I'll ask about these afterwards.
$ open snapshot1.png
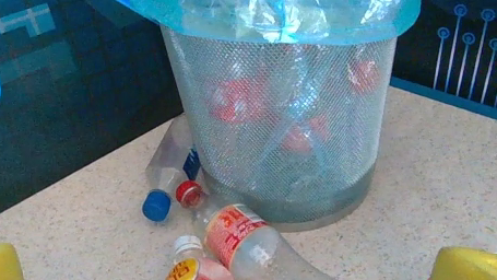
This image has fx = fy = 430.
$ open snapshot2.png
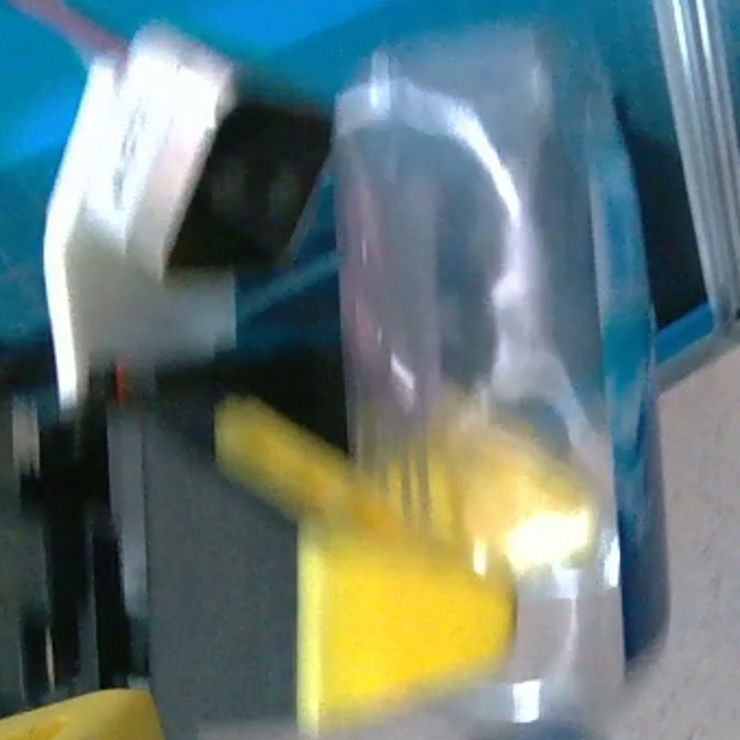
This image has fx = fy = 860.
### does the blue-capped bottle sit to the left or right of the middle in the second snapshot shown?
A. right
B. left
A.

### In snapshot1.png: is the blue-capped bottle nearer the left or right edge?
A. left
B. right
A.

